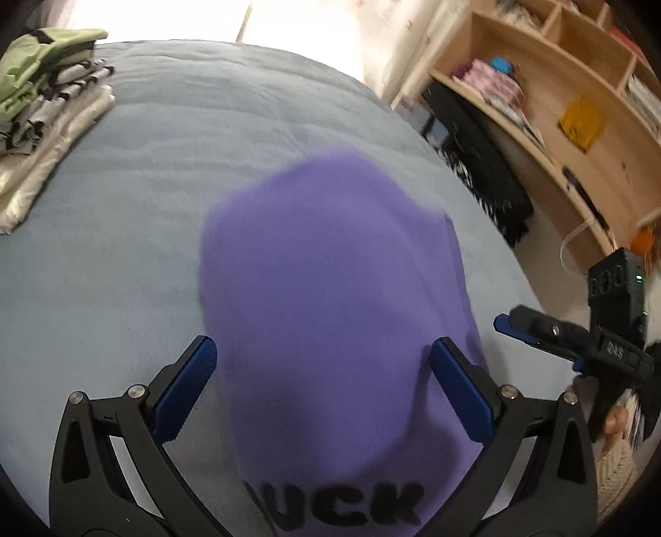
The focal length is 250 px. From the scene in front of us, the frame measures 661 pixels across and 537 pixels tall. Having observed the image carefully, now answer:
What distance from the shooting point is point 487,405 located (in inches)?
2.48

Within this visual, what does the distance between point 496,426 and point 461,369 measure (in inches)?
1.27

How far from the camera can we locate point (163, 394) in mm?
67

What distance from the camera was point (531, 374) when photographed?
0.287 metres

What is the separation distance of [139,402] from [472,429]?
114 millimetres

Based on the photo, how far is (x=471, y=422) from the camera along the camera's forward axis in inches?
2.67

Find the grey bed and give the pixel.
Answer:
[145, 215]

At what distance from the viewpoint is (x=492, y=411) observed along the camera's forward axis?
0.060 m

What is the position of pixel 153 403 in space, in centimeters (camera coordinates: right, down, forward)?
(-5.7, 4.5, 6.2)

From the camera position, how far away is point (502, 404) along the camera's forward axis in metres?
0.061

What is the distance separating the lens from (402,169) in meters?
0.451

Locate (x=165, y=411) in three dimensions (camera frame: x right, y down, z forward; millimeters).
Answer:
(-55, 49, 64)

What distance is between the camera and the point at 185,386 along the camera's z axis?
8.2 centimetres
